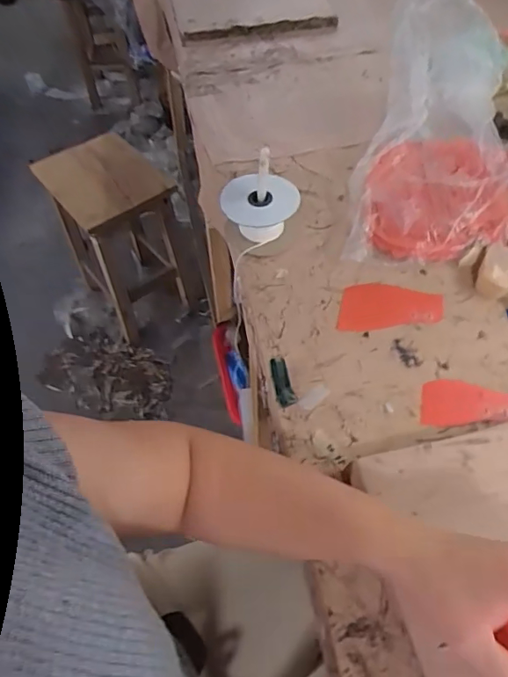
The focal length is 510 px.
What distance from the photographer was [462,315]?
1.810 ft

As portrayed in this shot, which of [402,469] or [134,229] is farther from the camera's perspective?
[134,229]

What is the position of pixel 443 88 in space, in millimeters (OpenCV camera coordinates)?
(249, -329, 669)

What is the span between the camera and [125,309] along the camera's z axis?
1372 millimetres

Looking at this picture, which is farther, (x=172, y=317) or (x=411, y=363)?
(x=172, y=317)

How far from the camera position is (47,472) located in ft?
0.92

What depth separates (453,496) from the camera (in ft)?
1.36

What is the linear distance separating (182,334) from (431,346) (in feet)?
3.26

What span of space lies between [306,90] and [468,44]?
10.65 inches

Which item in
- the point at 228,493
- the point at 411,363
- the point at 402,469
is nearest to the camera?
the point at 228,493

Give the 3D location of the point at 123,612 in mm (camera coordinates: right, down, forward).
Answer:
(-76, 160, 297)

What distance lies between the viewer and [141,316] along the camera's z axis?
1.48 m

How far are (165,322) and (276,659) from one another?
3.383 feet

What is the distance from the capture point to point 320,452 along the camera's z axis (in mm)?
464

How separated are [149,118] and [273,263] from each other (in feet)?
5.52

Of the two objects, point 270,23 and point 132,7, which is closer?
point 270,23

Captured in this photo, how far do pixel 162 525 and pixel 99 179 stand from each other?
3.428 ft

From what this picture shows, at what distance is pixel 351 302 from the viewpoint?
564 millimetres

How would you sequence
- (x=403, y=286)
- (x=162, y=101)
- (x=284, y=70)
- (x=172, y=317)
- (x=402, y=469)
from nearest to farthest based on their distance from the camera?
(x=402, y=469)
(x=403, y=286)
(x=284, y=70)
(x=172, y=317)
(x=162, y=101)

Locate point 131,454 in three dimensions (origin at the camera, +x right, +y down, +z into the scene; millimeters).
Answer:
(-89, 84, 369)

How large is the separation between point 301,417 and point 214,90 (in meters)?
0.59

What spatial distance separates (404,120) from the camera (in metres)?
0.67

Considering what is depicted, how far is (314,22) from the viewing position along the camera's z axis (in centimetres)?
92.5
